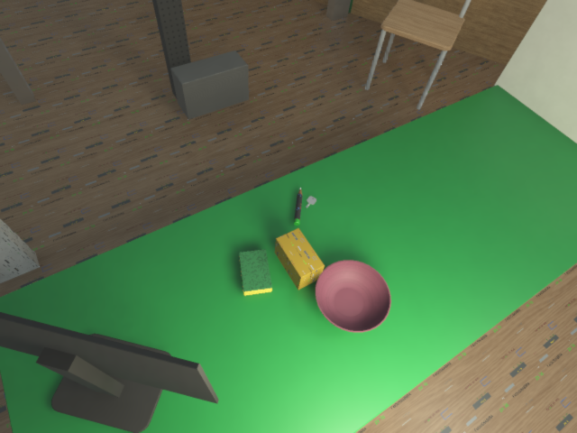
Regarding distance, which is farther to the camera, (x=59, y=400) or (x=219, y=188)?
(x=219, y=188)

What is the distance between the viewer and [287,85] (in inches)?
101.96

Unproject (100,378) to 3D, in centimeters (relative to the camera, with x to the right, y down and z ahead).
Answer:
(-35.6, 30.6, 70.6)

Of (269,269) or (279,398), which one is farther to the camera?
(269,269)

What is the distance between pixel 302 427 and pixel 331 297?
311 millimetres

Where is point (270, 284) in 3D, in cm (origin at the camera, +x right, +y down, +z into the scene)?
(-4.6, 17.6, 96.7)

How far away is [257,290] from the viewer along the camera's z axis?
0.964 m

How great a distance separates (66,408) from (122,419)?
0.123 meters

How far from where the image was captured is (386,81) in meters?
2.698

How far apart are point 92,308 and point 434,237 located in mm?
959

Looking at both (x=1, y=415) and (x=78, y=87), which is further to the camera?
(x=78, y=87)

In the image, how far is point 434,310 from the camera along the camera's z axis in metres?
0.992

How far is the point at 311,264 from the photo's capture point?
95.1cm

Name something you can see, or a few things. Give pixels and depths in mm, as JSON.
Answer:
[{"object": "marker", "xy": [297, 207], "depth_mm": 1123}, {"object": "bowl", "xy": [352, 296], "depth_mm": 993}, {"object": "sponge", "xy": [255, 271], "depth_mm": 984}, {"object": "box", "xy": [298, 258], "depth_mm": 959}]

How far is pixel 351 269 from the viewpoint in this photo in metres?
1.006

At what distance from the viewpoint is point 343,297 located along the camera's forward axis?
0.989 m

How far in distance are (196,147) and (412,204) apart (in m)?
1.433

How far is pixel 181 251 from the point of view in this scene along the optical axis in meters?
1.033
